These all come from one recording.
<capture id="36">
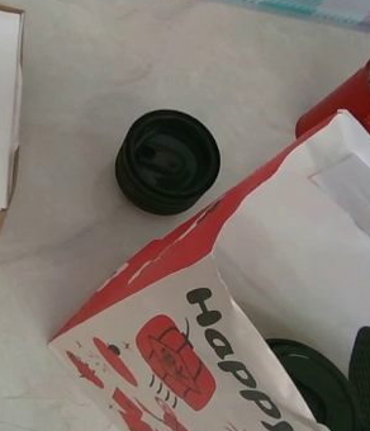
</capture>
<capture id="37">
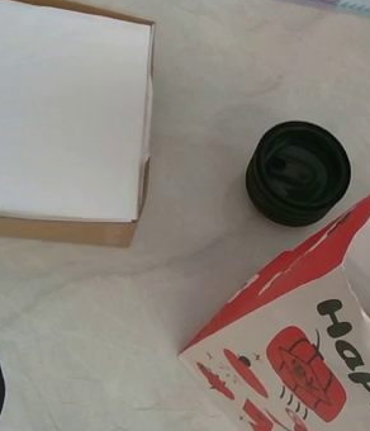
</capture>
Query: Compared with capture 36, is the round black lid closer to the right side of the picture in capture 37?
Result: Yes.
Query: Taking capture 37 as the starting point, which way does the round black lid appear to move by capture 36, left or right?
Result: Left.
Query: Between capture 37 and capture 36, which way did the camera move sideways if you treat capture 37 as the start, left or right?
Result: Right.
